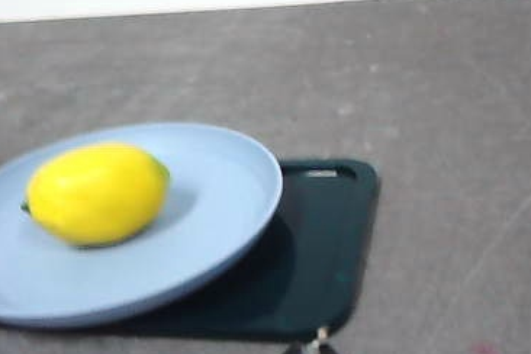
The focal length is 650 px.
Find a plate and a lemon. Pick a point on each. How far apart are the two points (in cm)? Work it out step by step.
Plate: at (212, 228), depth ~ 38.0 cm
Lemon: at (97, 192), depth ~ 35.0 cm
Gap in the image plane ~ 6.0 cm
Depth gap = 38.0 - 35.0 = 3.0 cm
Straight-line distance = sqrt(gap in the image plane**2 + depth gap**2) = sqrt(6.0**2 + 3.0**2) = 6.7 cm
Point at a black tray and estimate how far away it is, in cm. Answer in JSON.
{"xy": [319, 251], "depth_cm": 36.0}
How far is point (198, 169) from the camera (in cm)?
43.1
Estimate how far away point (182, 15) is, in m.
0.757
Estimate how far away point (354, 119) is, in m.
0.496
